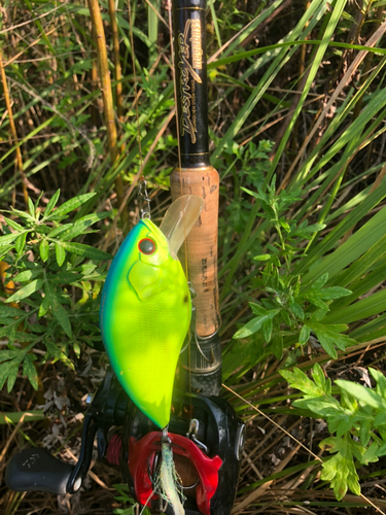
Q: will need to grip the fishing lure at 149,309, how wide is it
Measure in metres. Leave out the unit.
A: 0.043
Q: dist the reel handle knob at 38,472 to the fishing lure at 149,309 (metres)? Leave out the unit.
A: 0.135
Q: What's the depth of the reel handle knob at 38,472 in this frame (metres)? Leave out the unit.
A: 0.309
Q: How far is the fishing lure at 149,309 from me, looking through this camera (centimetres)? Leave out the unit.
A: 25.4
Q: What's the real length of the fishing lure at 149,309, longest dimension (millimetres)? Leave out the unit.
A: 103
